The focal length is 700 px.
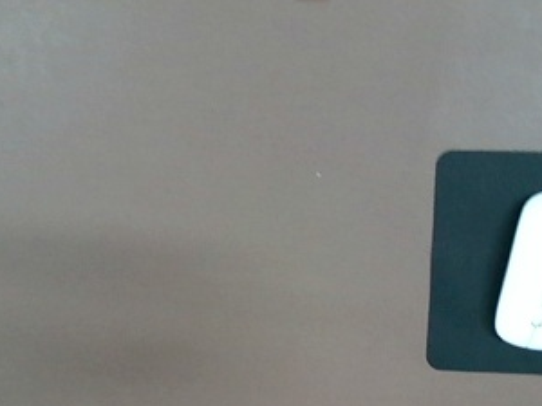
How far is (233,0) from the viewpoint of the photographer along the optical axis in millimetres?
520

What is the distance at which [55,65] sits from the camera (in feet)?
1.770

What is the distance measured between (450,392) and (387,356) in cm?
5.5

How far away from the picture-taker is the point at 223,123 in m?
0.527

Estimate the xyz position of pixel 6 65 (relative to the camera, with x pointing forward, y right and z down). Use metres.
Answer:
(0.544, -0.203, -0.104)

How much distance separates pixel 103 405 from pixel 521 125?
0.385 m

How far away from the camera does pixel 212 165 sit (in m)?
0.530

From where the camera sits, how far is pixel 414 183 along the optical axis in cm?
51.3

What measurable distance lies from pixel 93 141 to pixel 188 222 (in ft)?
0.316

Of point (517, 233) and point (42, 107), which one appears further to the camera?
point (42, 107)

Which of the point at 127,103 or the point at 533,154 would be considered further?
the point at 127,103

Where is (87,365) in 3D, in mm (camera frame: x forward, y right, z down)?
(555, -149, 132)

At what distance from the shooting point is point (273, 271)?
53.0 cm

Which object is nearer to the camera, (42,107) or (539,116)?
(539,116)

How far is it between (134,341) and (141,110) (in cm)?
18.0

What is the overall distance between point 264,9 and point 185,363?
10.76 inches

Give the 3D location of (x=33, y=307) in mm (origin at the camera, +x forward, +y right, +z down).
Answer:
(556, -192, 85)

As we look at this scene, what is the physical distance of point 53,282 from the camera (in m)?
0.553

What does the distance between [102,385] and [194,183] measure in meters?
0.182

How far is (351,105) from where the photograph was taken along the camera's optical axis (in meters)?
0.515

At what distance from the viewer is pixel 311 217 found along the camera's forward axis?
52.4cm
